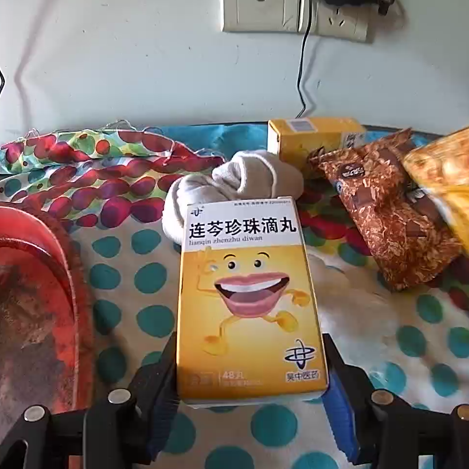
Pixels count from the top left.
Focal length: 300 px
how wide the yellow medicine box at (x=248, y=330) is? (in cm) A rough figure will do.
Around 5 centimetres
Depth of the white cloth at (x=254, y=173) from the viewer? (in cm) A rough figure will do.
Around 20 centimetres
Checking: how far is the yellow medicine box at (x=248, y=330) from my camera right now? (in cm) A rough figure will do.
Around 10 centimetres
